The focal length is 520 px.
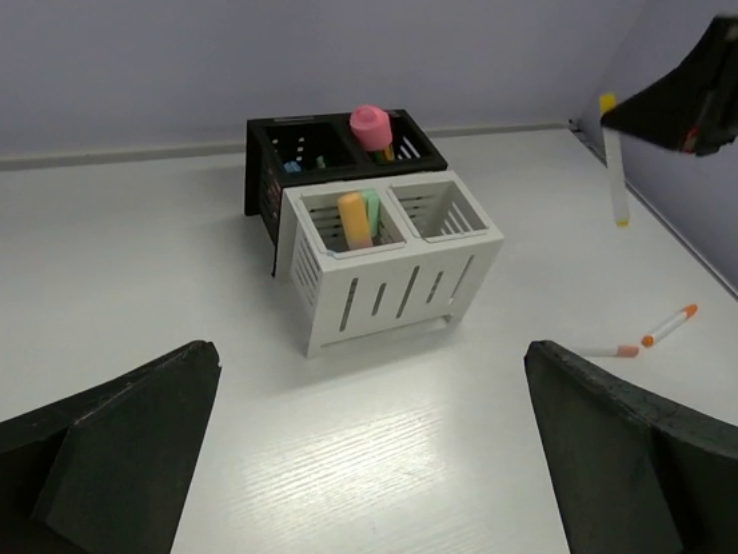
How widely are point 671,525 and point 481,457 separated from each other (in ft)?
1.43

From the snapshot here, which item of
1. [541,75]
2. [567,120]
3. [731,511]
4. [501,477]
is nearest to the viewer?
[731,511]

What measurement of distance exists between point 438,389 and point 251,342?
0.630 feet

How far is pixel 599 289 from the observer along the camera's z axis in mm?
672

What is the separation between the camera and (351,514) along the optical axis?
0.43 meters

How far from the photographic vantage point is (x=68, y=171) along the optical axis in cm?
62.7

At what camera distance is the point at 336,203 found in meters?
0.50

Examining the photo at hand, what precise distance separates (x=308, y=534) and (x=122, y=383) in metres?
0.35

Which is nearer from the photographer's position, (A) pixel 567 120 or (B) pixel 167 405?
(B) pixel 167 405

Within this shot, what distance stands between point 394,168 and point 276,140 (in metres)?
0.13

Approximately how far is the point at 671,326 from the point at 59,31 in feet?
2.59

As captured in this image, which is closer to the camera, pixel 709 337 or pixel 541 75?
pixel 709 337

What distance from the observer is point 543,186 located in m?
0.81

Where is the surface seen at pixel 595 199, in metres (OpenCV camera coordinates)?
(0.359, -0.122, 0.812)

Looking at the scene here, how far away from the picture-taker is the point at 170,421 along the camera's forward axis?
4.74 inches

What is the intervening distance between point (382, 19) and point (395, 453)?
0.55 metres

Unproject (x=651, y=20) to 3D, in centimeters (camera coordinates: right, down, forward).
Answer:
(46.0, -41.6, 83.4)

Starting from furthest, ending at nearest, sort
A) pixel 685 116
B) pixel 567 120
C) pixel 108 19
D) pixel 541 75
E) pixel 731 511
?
1. pixel 567 120
2. pixel 541 75
3. pixel 108 19
4. pixel 685 116
5. pixel 731 511

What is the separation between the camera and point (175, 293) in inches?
21.26

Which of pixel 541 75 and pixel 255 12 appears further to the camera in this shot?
pixel 541 75

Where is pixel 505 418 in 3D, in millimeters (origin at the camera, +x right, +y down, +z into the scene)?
(137, 142, 515)

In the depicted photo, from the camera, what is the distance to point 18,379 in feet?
1.47

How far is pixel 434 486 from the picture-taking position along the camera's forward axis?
45.5 centimetres
